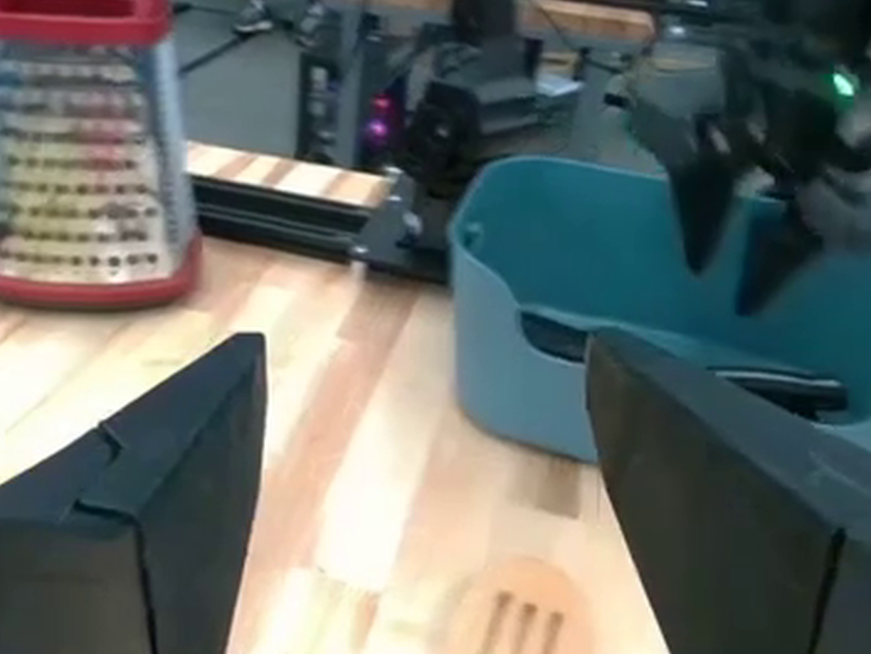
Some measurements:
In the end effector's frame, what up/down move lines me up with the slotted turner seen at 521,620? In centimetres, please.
down: 24.3
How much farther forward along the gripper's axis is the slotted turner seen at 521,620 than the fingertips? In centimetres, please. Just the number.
19.1
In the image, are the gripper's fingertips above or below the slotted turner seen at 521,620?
above
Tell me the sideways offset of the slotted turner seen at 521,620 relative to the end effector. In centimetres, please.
right: 6.2
